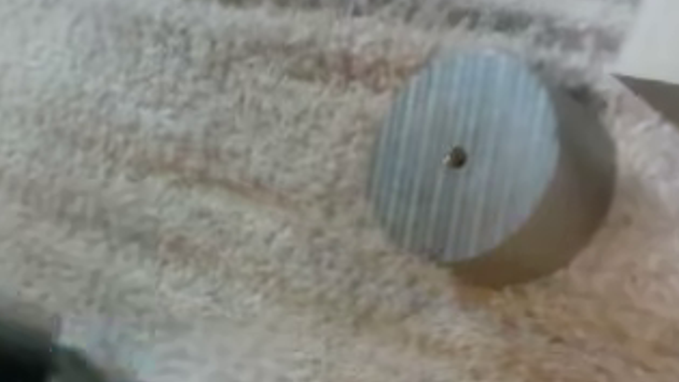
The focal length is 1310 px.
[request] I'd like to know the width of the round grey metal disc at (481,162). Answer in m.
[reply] That'd be about 0.056 m.
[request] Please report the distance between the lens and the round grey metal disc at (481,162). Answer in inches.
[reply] It's about 11.7 in away.
